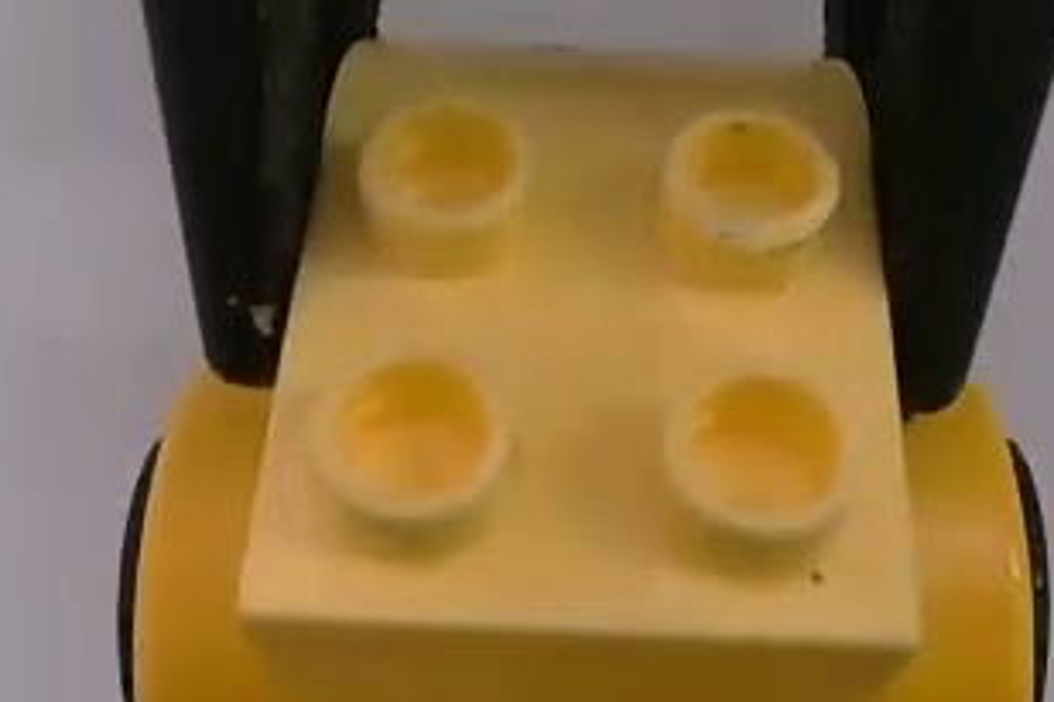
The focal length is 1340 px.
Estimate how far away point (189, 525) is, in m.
0.081
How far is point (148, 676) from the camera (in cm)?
8.0
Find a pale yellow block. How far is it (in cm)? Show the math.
Location: (573, 412)
Opposite edges: (276, 386), (898, 411)
Size in the image = sqrt((898 - 276)**2 + (411 - 386)**2) = 623 px
Actual size ~ 3.3 cm
Depth = focal length * actual size / size in the image = 1340 * 3.3 / 623 = 7.1 cm
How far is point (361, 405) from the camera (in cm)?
6.8
